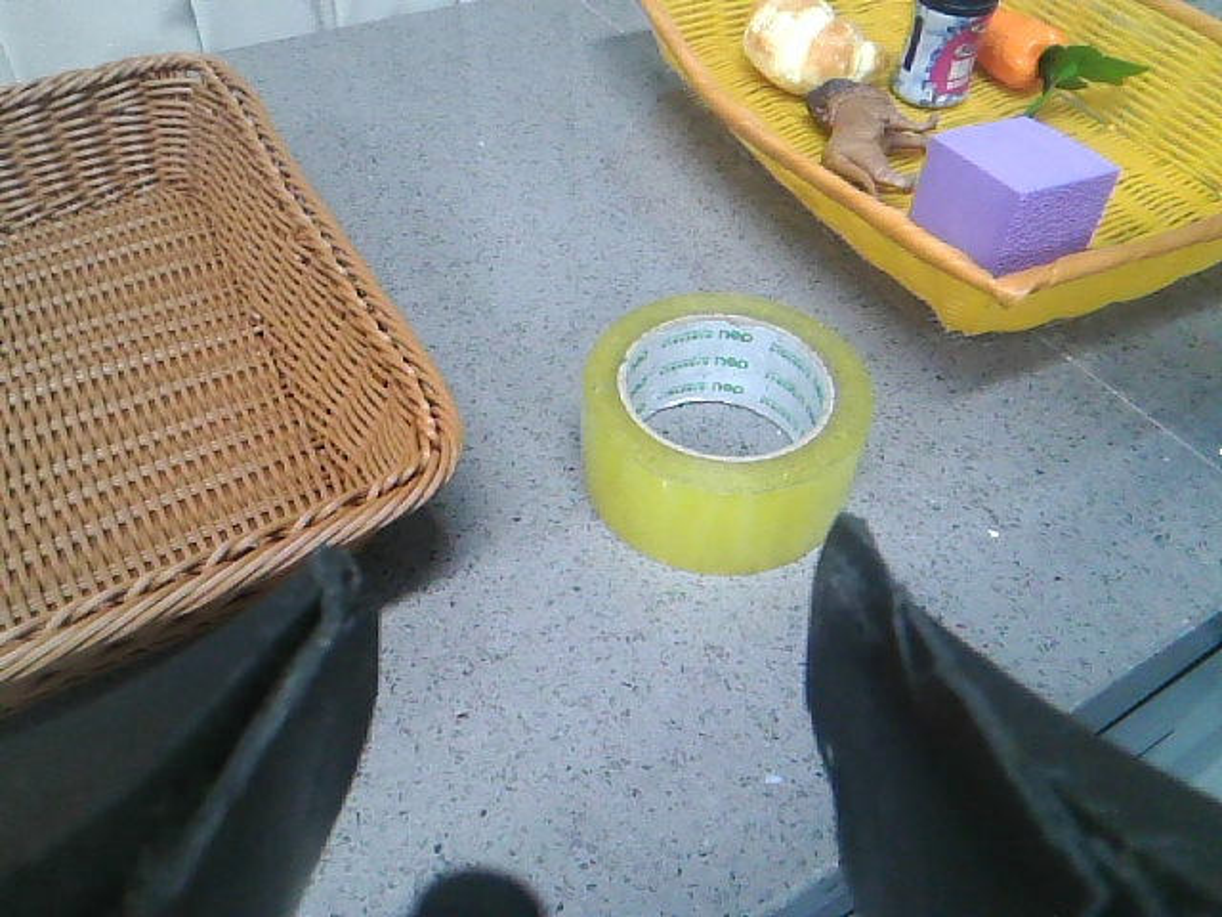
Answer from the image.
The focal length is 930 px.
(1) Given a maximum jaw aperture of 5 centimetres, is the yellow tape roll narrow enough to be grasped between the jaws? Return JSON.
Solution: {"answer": false}
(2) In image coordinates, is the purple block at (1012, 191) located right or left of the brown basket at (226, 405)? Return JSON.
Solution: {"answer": "right"}
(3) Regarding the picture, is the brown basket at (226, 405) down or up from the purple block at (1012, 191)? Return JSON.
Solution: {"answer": "down"}
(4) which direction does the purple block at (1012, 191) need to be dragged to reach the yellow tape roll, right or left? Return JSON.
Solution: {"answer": "left"}
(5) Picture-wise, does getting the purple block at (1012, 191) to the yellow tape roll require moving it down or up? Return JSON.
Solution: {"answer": "down"}
